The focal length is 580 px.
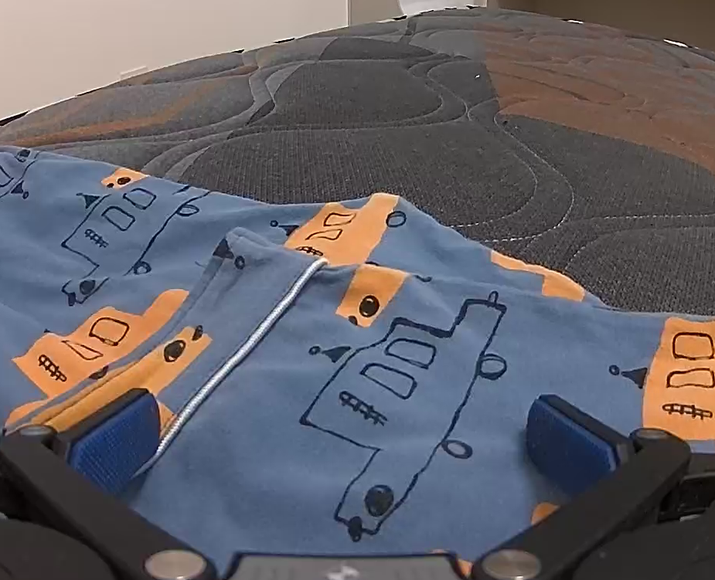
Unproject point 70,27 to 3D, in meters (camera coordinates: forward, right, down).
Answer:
(1.188, -0.712, -0.649)

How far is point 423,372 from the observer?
0.169 m

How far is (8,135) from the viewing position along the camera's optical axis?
425 mm

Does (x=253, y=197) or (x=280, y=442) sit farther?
(x=253, y=197)

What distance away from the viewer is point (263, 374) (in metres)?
0.164

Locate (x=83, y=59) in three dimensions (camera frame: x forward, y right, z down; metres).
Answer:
(1.254, -0.696, -0.584)

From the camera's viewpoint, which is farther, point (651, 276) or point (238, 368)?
point (651, 276)

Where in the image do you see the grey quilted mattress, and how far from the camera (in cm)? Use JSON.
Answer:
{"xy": [608, 158], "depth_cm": 39.2}

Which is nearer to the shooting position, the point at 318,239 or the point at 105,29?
the point at 318,239

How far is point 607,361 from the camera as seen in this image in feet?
0.571

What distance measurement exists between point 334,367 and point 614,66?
28.98 inches

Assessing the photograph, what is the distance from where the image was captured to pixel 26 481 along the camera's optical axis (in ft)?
0.236

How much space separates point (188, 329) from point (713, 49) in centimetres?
214.2

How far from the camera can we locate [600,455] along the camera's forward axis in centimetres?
9.6

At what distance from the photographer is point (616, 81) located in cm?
62.0

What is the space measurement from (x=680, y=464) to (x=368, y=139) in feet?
1.156

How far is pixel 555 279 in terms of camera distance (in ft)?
0.745

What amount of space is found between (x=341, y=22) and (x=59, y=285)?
198.6 centimetres
